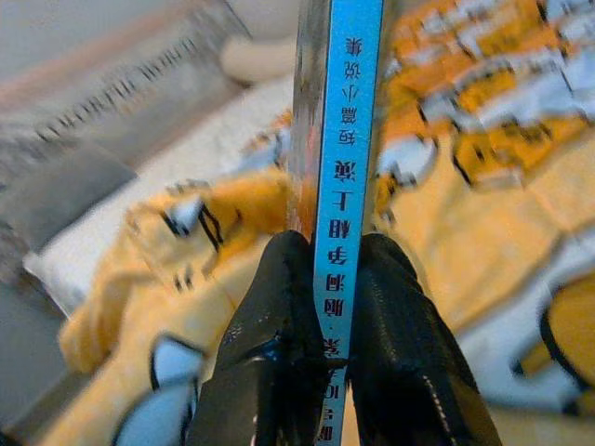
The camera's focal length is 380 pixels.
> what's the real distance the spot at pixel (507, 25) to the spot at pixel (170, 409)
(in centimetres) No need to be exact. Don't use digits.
Seventy-five centimetres.
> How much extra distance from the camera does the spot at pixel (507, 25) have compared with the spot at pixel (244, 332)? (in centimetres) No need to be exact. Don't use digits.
Fifty-eight centimetres.
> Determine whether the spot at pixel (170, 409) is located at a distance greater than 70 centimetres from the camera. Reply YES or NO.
NO.
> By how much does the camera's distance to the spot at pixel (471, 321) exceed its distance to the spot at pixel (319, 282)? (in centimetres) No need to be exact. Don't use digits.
Sixteen centimetres.
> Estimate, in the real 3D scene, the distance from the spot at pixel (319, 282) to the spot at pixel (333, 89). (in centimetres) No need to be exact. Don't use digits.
Four centimetres.
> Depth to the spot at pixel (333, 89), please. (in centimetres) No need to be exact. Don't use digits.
Seven centimetres.
